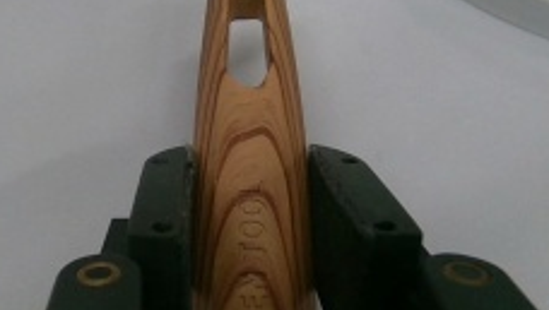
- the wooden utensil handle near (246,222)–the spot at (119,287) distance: 2.9 cm
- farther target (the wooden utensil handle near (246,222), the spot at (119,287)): The wooden utensil handle near (246,222)
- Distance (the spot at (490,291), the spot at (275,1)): 6.6 cm
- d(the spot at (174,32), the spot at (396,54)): 5.8 cm
